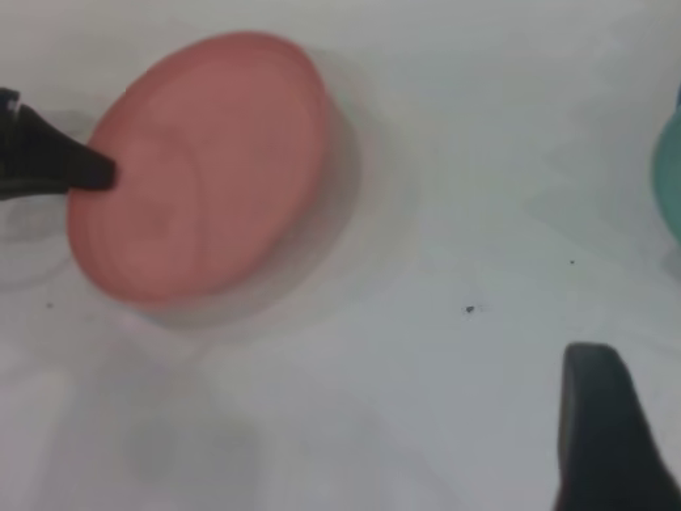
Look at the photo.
i wonder if the pink plate seen at (214, 138) is wider than 310 millimeters no
the depth at the pink plate seen at (214, 138)? about 580 millimeters
